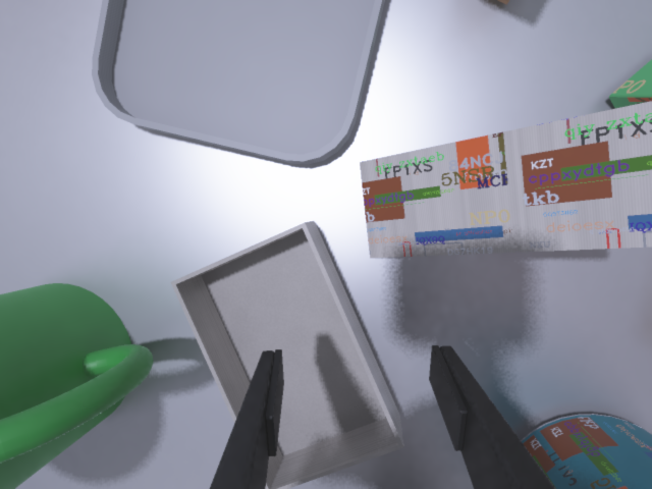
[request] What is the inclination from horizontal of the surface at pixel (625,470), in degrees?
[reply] 90
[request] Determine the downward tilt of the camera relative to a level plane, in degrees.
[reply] 82
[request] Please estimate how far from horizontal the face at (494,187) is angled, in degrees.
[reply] 31
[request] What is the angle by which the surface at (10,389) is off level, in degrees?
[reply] 90
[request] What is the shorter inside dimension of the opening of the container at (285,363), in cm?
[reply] 5.4
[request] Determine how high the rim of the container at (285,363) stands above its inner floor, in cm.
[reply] 2.4
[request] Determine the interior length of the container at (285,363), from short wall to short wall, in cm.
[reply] 8.9
